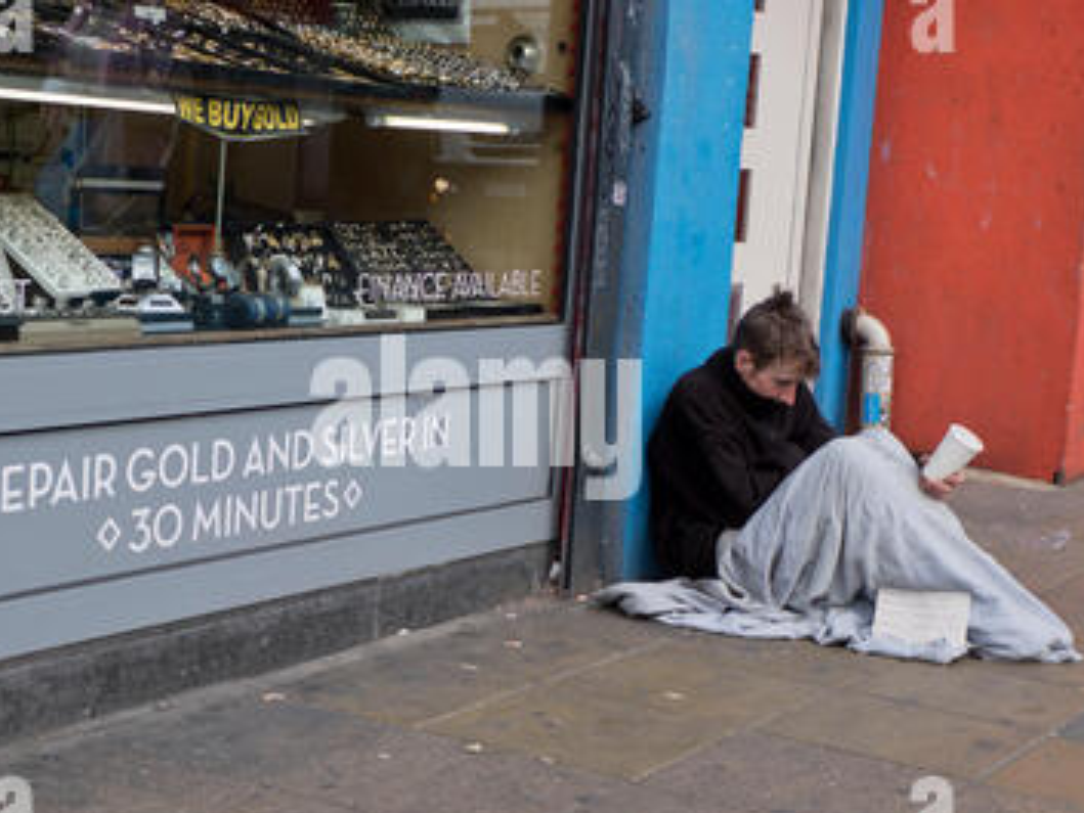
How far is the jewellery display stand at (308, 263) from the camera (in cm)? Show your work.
Edge pixels: (240, 228), (359, 303)
Actual span ≈ 43.6 cm
Apparent span = √((359 − 240)² + (303 − 228)²) = 141 px
Focal length ≈ 1790 px
Depth = focal length × actual span ÷ apparent span = 1790 × 43.6 ÷ 141 = 553.5 cm
